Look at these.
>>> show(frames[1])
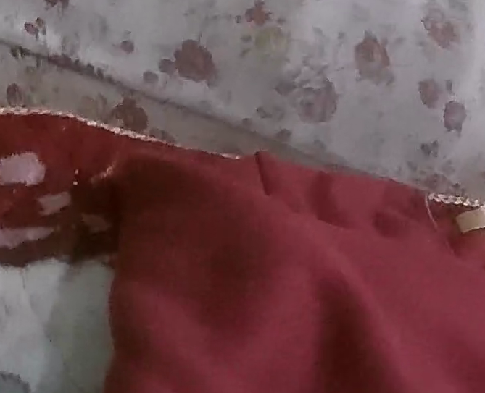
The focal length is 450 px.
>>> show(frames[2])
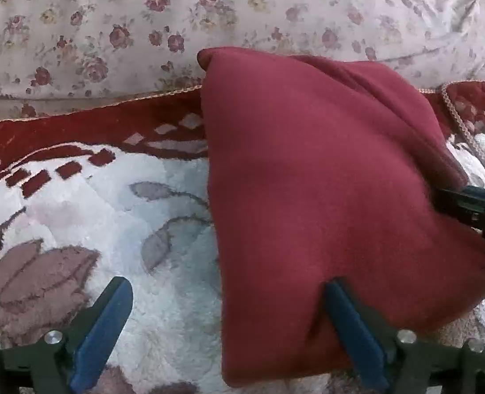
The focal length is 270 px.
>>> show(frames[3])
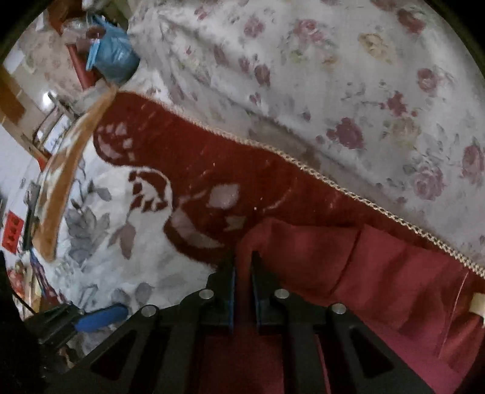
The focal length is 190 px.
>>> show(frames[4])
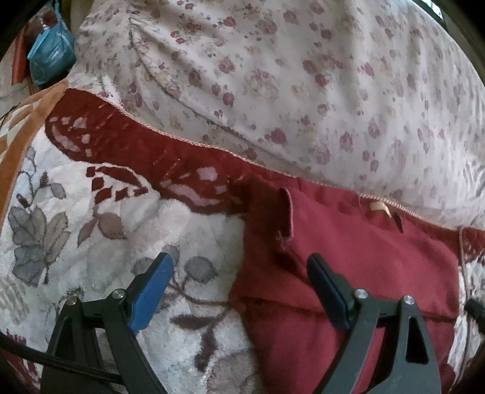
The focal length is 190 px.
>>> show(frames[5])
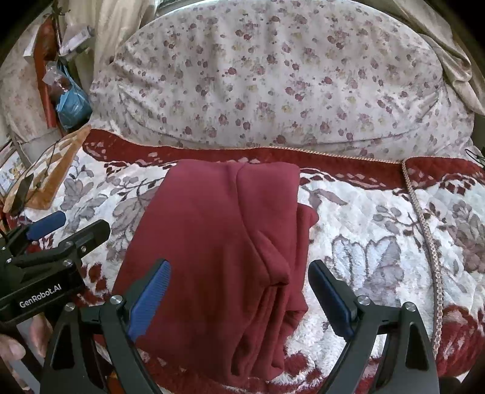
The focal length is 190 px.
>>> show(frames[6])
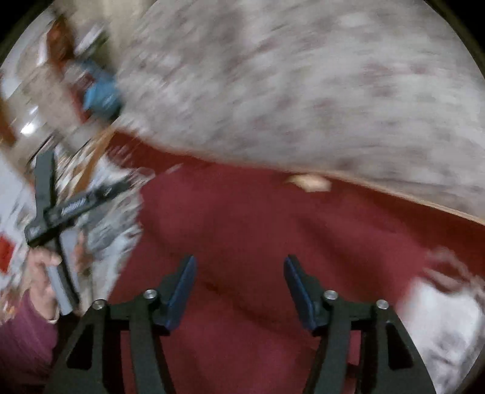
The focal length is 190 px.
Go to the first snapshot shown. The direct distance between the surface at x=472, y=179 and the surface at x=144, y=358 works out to 28.6 centimeters.
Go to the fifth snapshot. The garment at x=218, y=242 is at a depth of 15.9 centimeters.
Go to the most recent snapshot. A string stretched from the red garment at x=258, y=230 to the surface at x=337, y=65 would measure 26.8 centimeters.
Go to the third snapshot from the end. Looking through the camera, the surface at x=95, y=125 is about 22.0 centimeters away.
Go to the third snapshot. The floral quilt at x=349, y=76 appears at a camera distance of 9.2 centimeters.
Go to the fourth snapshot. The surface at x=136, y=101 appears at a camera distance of 27.2 centimeters.
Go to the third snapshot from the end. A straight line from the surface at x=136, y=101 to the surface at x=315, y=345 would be 42.3 centimeters long.
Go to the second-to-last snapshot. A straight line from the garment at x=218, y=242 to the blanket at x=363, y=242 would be 19.7 centimeters long.
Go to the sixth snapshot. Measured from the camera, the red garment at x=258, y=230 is 21.2 centimeters away.
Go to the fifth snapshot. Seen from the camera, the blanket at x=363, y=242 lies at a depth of 21.2 centimeters.
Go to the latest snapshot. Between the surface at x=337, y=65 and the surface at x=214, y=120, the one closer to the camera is the surface at x=337, y=65.
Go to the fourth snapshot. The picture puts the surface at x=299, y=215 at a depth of 14.3 centimeters.
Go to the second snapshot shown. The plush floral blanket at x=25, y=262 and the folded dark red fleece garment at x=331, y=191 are 18.8 centimeters apart.
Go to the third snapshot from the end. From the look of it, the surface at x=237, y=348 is 11.1 centimeters from the camera.
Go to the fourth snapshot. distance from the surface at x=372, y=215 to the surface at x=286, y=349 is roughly 23.9 centimeters
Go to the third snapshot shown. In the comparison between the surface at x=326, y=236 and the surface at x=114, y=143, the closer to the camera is the surface at x=326, y=236.
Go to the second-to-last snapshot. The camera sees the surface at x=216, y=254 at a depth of 15.2 centimeters.
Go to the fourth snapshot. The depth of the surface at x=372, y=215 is 23.7 centimeters.
